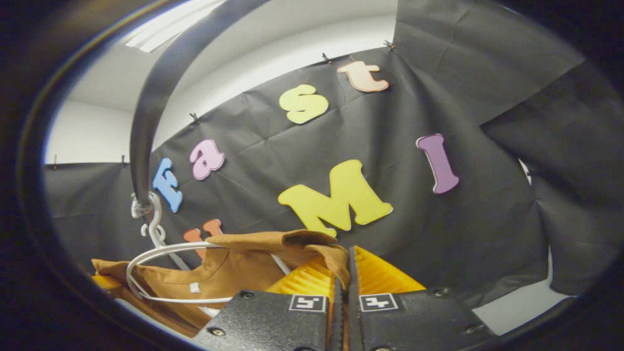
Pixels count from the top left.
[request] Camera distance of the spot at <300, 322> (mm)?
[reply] around 58 mm
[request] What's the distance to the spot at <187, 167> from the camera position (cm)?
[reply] around 124.9 cm
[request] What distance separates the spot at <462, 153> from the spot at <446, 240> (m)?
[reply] around 0.499 m
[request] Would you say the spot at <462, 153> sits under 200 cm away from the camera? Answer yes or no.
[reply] yes
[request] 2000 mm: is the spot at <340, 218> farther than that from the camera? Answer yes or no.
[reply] no
